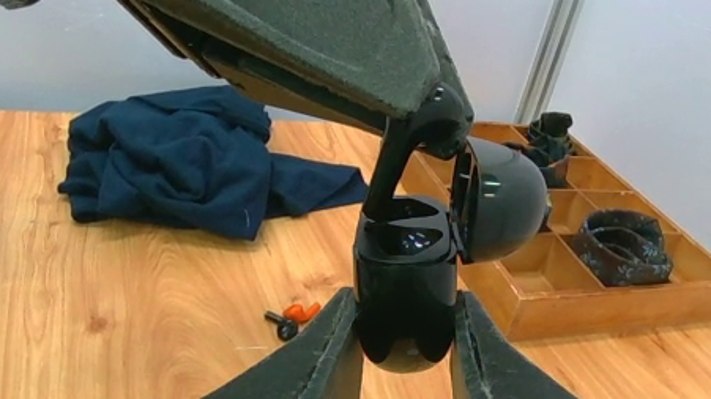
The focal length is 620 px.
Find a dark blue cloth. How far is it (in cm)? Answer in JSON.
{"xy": [182, 158], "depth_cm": 51.8}
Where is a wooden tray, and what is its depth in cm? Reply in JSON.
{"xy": [532, 303], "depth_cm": 49.5}
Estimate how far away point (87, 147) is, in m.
0.561
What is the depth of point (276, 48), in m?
0.122
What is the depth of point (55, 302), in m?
0.428
